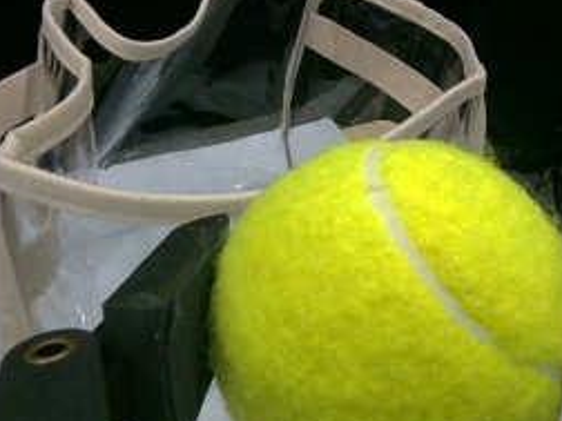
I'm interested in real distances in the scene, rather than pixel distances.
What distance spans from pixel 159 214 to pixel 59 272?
7.8 centimetres

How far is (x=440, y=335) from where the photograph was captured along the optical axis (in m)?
0.06

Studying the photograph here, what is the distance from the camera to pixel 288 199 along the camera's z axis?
0.08 metres

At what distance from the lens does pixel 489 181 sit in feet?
0.24

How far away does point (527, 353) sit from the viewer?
6.3 cm

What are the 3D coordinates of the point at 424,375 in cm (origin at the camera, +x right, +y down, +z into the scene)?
(1.9, 2.2, 6.1)

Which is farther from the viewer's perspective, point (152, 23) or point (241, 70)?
point (152, 23)

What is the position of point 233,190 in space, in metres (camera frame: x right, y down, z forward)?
(-0.043, -0.019, 0.464)

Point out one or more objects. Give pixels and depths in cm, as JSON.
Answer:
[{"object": "ball", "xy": [398, 315], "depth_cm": 6.2}, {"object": "bag", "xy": [241, 96], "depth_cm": 41.7}]

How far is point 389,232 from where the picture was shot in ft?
0.21

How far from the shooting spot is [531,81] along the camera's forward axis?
1.39 m

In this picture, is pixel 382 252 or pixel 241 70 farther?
pixel 241 70

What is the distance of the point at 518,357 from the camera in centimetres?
6.3

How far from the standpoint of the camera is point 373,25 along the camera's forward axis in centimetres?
33.1

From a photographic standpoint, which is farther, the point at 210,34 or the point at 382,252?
the point at 210,34

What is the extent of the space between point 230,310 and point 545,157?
1656mm

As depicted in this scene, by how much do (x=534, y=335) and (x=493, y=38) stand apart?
1518 mm

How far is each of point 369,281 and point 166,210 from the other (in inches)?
3.51
